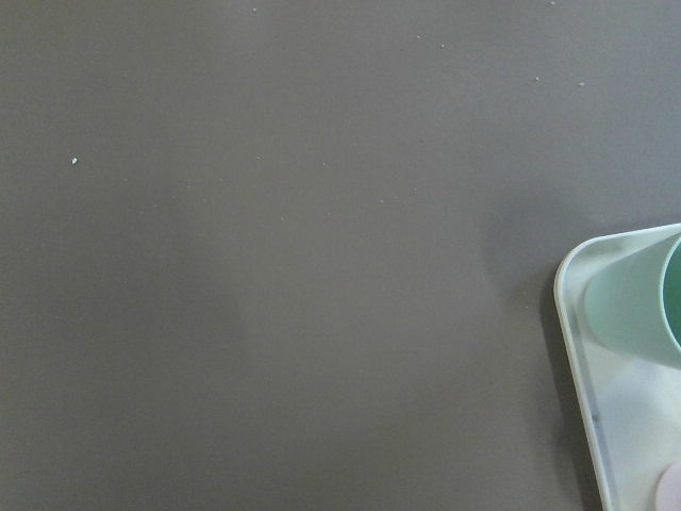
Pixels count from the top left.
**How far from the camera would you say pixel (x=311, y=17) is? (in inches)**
12.8 inches

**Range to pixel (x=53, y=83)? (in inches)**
12.0 inches

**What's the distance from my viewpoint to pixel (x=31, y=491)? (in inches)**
10.7 inches

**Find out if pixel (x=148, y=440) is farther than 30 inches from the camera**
no

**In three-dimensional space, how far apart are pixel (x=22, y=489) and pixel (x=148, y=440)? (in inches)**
2.8 inches

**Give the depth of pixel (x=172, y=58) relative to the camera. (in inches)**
12.4 inches

